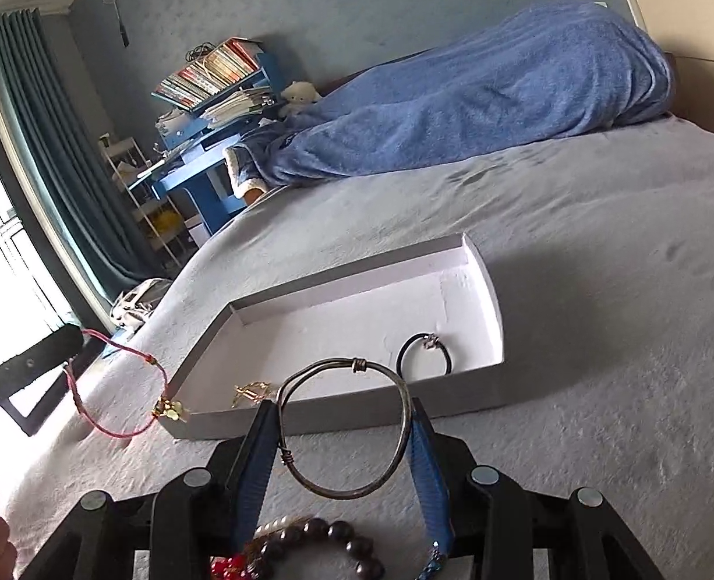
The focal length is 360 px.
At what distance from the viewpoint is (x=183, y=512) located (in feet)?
0.187

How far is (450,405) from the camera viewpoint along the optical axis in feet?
0.672

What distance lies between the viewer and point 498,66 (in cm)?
81.7

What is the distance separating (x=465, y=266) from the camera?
1.150ft

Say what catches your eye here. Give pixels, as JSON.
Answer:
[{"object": "shallow white tray", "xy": [488, 302]}, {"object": "black cord bracelet", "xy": [423, 354]}, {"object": "grey metal bangle", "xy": [403, 400]}]

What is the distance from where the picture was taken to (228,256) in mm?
719

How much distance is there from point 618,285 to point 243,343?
0.388 meters

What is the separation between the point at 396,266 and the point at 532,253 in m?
0.145

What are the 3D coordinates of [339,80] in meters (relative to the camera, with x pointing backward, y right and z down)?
(-1.557, -0.071, -1.040)

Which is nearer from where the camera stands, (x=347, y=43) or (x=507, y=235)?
(x=507, y=235)

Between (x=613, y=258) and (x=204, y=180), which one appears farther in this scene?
(x=204, y=180)

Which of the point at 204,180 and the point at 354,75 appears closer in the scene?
the point at 354,75

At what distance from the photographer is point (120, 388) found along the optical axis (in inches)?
15.96

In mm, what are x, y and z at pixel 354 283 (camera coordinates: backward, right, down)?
(-385, -2, -7)

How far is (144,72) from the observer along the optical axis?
1640mm

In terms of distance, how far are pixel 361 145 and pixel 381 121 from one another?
94mm

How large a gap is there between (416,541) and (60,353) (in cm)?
22.3

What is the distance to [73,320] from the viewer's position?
5.384ft
